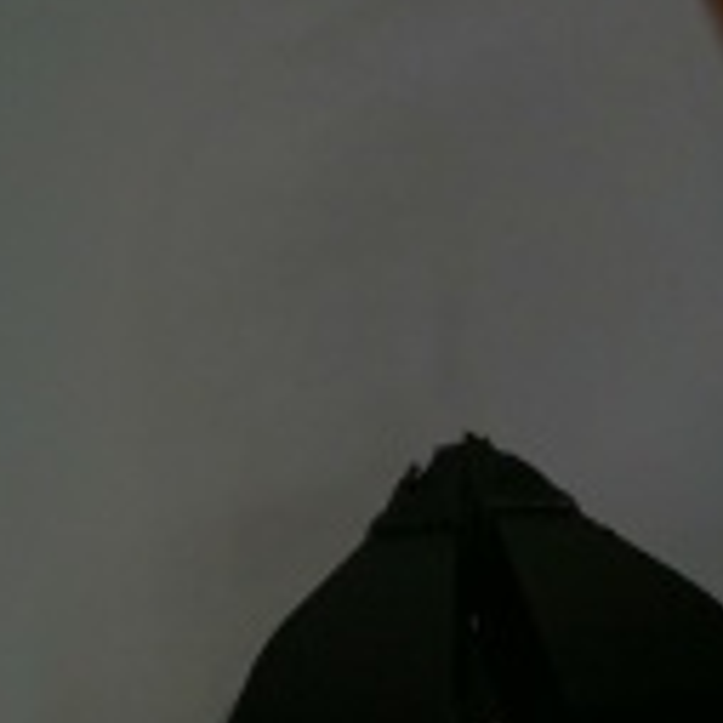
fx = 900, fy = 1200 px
> Is the white cutting board at x=321, y=281 more distant from the camera than 10 centimetres?
yes
> Need depth of point x=287, y=452 from the camera.
In camera coordinates, point x=287, y=452 has a depth of 26.2 centimetres.
> Which of point x=14, y=611 or point x=680, y=304 is the shorter distance from the camera?
From the camera's viewpoint, the closer of point x=14, y=611 and point x=680, y=304 is point x=680, y=304.
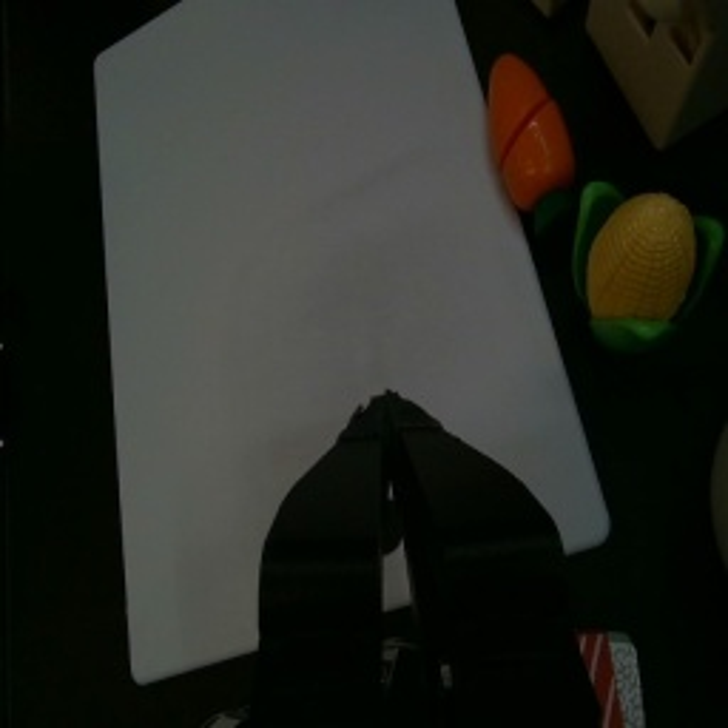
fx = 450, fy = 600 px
> Is the white cutting board at x=300, y=317 more distant from the camera than 10 centimetres?
yes
> Need depth of point x=664, y=52 from the camera.
In camera coordinates, point x=664, y=52 has a depth of 21.5 centimetres.
> Which of point x=453, y=510 or point x=66, y=189 is the shorter distance from the camera?
From the camera's viewpoint, the closer of point x=453, y=510 and point x=66, y=189 is point x=453, y=510.
